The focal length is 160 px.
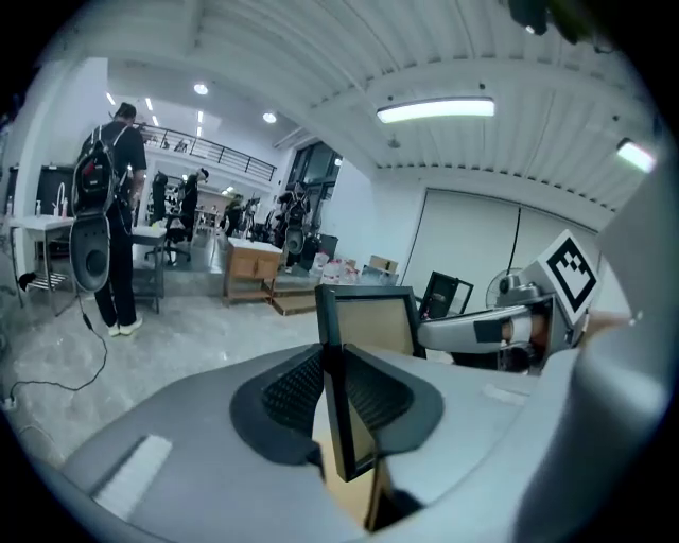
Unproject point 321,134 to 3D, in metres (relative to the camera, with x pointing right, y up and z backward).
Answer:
(-0.229, 2.192, -2.125)

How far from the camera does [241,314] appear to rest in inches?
66.26

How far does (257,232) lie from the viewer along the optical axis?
6.368m

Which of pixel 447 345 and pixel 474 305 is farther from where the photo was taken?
pixel 474 305

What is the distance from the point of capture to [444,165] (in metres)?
2.298

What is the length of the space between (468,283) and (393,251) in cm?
154.0

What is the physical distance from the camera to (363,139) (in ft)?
7.699

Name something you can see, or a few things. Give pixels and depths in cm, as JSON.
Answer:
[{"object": "mezzanine railing", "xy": [218, 157], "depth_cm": 432.7}]

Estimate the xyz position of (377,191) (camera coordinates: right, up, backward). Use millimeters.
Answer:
(937, 1790, -3388)

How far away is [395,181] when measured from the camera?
3.106 m

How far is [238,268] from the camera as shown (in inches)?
65.80

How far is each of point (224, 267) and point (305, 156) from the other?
6093 millimetres

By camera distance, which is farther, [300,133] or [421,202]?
[300,133]

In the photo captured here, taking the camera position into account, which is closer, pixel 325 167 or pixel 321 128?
pixel 321 128

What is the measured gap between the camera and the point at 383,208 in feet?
10.806

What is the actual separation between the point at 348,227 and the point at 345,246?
487 millimetres

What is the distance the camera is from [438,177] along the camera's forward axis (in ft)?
8.096

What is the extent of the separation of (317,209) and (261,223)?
2920 mm
